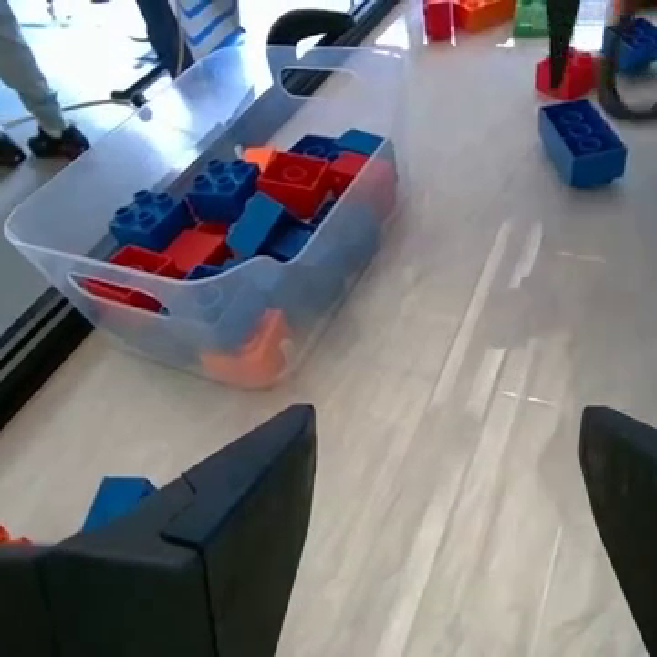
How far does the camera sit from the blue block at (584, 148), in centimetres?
34.5 centimetres.
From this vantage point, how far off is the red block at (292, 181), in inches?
13.1 inches.
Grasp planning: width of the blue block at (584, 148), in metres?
0.038 metres.
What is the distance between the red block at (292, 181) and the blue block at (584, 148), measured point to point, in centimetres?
17.1 centimetres.
